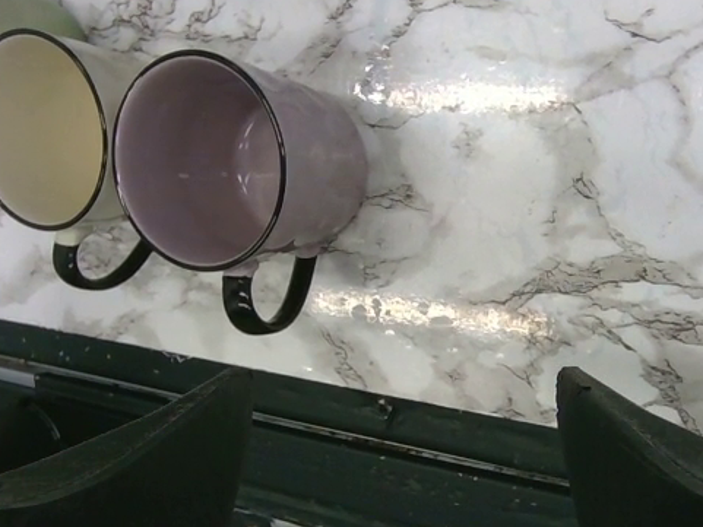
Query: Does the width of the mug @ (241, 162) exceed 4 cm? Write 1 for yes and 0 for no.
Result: 1
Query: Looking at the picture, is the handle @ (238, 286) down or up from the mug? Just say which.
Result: down
